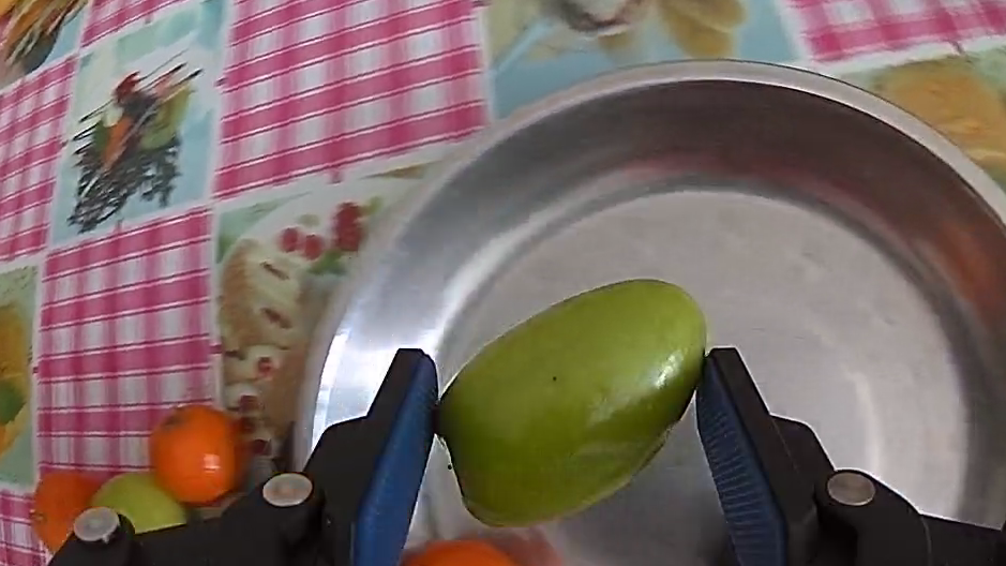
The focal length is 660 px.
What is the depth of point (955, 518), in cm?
16.2
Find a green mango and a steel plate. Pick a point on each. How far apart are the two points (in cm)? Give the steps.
Green mango: at (572, 400), depth ≈ 10.9 cm
Steel plate: at (894, 309), depth ≈ 19.1 cm
Difference across the image ≈ 10.6 cm
Depth difference = 19.1 - 10.9 = 8.2 cm
Distance = √(difference across the image² + depth difference²) = √(10.6² + 8.2²) = 13.4 cm
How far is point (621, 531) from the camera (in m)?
0.18
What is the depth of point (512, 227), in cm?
21.6
